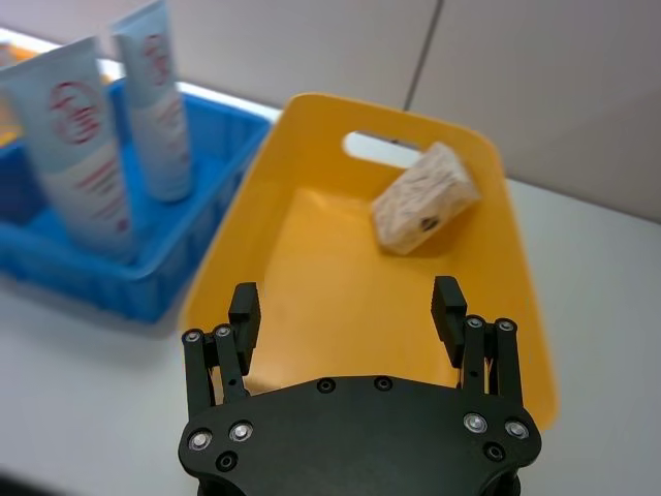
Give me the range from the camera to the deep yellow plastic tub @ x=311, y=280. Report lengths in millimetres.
Approximately 377mm

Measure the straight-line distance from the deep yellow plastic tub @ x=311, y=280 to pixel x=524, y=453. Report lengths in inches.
Approximately 11.3in

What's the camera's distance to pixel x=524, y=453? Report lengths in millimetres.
Approximately 100mm

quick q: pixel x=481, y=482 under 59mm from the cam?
No

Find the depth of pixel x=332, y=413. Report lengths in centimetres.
Approximately 11.0cm

